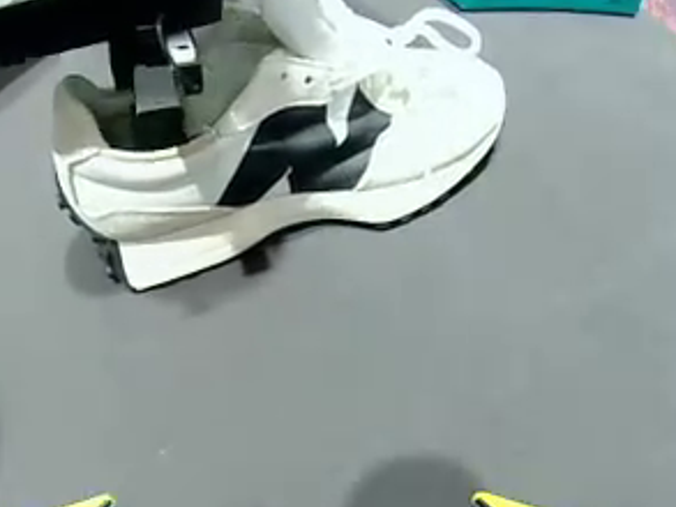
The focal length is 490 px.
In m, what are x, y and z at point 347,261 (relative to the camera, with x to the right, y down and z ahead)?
(0.005, 0.005, 0.288)

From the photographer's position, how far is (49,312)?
0.884 feet

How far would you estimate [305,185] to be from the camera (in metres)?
0.272

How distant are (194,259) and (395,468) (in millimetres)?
162

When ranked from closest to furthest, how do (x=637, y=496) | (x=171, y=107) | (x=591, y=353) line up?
(x=171, y=107) < (x=637, y=496) < (x=591, y=353)

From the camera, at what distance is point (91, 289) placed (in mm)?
279

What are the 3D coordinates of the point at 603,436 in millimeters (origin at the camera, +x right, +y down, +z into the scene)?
(146, 92, 223)

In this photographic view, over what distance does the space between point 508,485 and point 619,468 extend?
0.222 ft

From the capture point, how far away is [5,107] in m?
0.416

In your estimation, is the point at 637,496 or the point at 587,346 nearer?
the point at 637,496

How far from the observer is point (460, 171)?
0.302m

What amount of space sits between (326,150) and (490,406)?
0.521ft

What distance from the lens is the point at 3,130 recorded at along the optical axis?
1.287 ft

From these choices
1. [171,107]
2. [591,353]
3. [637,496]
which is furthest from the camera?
[591,353]

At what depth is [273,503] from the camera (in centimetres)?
20.6

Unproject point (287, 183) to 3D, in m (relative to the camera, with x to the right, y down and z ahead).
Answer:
(-0.027, -0.039, 0.265)

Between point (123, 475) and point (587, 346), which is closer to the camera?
point (123, 475)

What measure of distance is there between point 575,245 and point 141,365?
10.94 inches

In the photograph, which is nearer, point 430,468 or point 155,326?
point 430,468

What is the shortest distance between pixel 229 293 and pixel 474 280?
5.61 inches

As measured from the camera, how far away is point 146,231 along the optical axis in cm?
25.7

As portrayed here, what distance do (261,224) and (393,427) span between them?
5.45 inches

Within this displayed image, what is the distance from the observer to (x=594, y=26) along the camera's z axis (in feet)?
1.634
